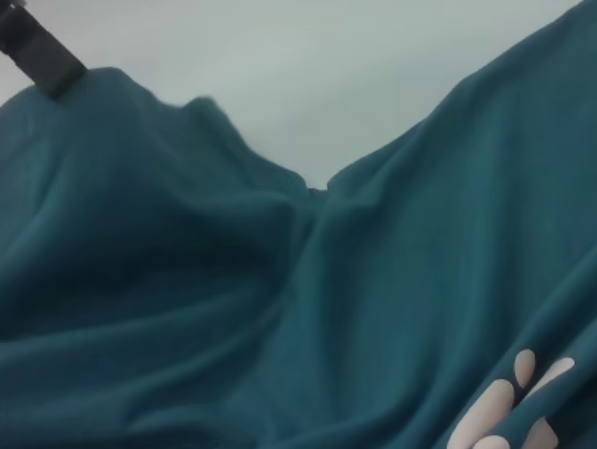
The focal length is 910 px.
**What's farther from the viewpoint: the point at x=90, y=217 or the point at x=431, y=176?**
The point at x=431, y=176.

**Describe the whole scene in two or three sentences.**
A large piece of teal cloth with soft folds fills most of the view, its upper edge dipping in the middle against a plain pale background. A dark, blocky object, probably a gripper finger, reaches in at the top left and touches the cloth. Pale rounded shapes are printed on the cloth at the bottom right.

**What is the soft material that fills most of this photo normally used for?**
It is fabric, which is normally used for making clothes or household textiles.

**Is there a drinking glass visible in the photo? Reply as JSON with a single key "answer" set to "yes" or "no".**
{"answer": "no"}

